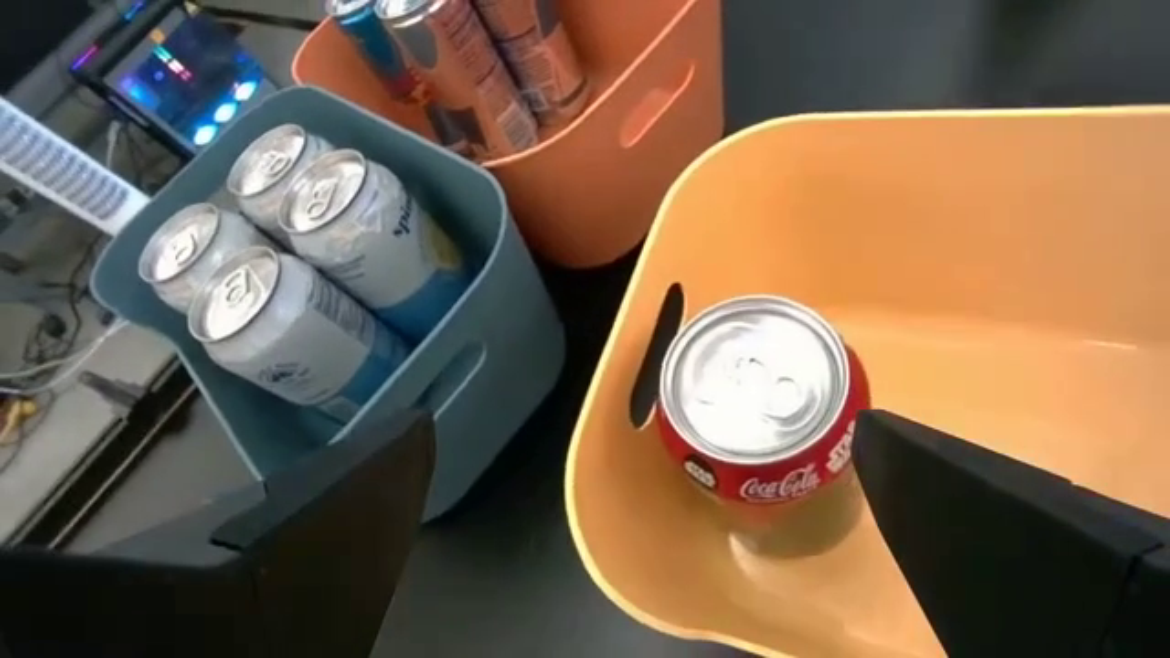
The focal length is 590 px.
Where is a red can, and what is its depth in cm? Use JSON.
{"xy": [759, 424], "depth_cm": 16.6}
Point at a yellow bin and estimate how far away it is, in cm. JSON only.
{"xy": [1024, 240], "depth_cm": 22.4}
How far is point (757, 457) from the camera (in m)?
0.161
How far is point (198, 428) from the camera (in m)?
0.443
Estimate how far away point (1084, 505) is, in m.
0.069
